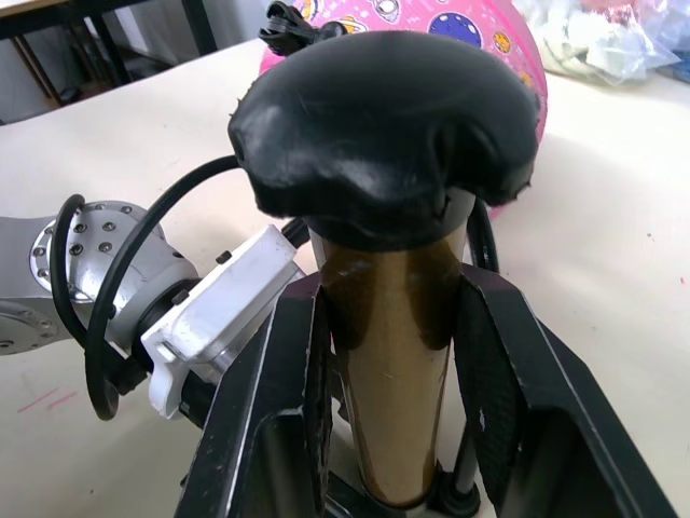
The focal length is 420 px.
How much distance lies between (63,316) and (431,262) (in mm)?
170

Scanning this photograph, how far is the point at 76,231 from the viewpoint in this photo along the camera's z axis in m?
0.195

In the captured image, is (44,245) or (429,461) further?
(44,245)

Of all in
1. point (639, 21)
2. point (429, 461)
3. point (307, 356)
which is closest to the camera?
point (307, 356)

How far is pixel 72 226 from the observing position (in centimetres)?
19.7

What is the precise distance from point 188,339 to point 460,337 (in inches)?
3.74

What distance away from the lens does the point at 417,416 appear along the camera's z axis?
104mm

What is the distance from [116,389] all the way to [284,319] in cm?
14.3

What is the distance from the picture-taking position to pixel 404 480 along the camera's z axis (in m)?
0.129

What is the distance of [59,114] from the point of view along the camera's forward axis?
0.587 m

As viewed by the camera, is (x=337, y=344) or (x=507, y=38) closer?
(x=337, y=344)

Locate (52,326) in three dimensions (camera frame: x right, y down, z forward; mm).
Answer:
(-136, 33, 193)

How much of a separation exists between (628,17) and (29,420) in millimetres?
588

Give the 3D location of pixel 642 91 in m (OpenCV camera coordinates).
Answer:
(0.289, -0.160, 0.400)

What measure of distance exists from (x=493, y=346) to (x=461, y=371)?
0.021m

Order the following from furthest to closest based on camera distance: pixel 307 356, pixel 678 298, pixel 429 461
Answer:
pixel 678 298
pixel 429 461
pixel 307 356

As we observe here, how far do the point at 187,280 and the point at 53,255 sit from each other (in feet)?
0.184

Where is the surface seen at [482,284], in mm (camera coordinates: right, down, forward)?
(26, 5, 79)

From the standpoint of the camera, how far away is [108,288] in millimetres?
155

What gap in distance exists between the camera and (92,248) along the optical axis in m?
0.191

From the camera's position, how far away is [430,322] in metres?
0.083

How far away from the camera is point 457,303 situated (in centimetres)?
8.7

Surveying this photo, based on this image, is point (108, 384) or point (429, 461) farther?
point (108, 384)
